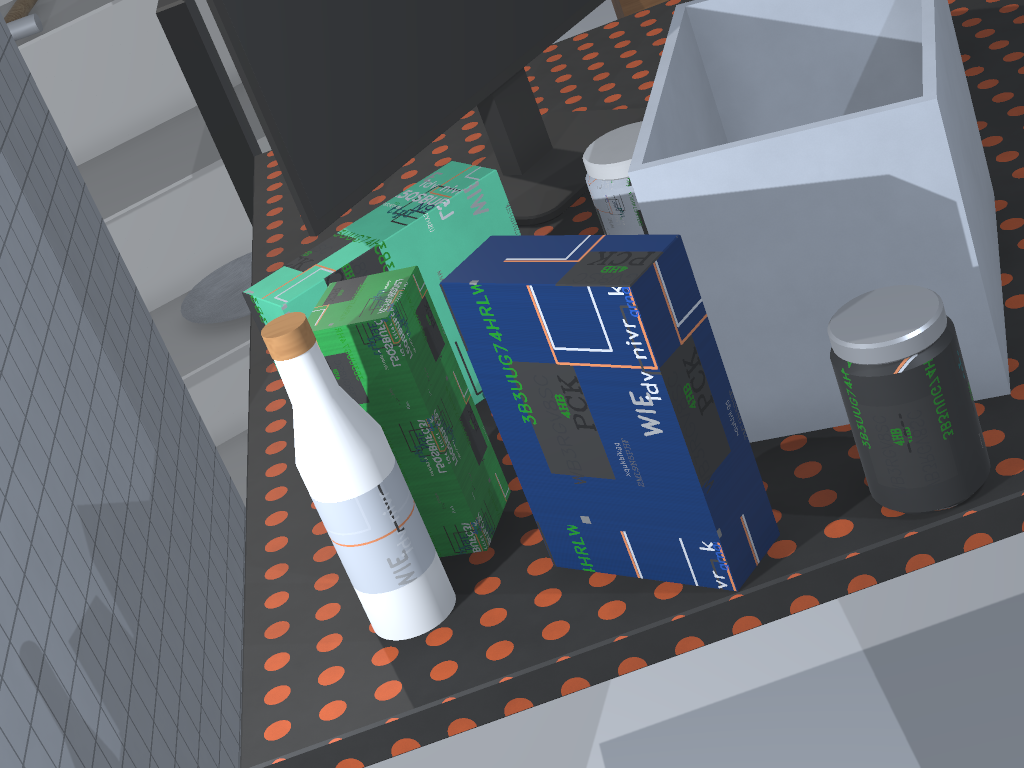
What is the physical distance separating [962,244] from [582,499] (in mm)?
293

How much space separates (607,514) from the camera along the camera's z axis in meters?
1.19

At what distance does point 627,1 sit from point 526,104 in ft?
7.10

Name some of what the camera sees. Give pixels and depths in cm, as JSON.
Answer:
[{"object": "jar", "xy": [908, 399], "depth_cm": 111.3}, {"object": "bottle", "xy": [359, 491], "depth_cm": 118.2}]

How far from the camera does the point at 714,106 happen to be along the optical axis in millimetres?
1476

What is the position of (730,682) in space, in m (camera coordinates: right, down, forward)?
(0.266, 0.363, 2.267)

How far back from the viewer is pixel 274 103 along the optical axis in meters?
1.57

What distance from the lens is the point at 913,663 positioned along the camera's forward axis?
7.165ft

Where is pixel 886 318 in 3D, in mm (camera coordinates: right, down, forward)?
(226, -40, 1123)

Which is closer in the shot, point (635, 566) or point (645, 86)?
point (635, 566)

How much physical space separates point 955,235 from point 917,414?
0.14m

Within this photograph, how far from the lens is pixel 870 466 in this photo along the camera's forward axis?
1.16 metres

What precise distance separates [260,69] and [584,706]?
1058 millimetres

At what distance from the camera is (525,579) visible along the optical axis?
125.0cm

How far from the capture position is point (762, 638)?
7.605 ft

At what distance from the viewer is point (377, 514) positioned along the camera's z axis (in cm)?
119.2

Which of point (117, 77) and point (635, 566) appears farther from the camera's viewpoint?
point (117, 77)
